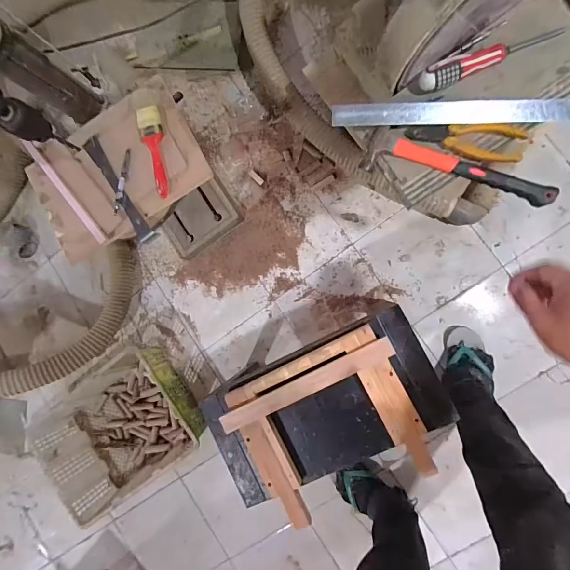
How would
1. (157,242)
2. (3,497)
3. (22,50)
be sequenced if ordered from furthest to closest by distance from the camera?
(3,497)
(157,242)
(22,50)

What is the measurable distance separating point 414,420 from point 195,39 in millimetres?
1304

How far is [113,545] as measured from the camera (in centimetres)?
126.5

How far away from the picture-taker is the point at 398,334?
0.702 m

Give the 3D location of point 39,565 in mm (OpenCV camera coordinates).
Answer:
(-951, 1087, 1372)

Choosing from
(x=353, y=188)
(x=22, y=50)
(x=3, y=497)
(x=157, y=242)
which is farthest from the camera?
(x=3, y=497)

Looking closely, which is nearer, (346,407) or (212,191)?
(346,407)

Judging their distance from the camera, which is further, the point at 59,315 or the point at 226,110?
the point at 59,315

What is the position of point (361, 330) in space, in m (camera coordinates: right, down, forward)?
(0.151, 0.089, 0.695)

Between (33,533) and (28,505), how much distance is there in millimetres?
104

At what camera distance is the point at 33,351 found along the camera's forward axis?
50.80 inches

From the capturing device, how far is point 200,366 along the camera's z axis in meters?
1.161

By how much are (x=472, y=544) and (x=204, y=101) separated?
1554 mm

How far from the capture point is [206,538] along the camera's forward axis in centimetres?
117.7

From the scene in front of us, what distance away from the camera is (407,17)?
46.2 cm

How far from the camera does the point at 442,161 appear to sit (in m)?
0.520

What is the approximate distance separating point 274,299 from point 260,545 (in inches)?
31.38

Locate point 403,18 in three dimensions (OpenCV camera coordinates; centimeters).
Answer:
(15.6, -35.1, 46.7)

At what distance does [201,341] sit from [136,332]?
234 millimetres

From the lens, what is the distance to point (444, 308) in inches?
40.15

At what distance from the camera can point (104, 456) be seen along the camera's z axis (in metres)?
1.218

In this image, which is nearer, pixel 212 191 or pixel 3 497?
pixel 212 191

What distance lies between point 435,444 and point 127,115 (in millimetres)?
1120
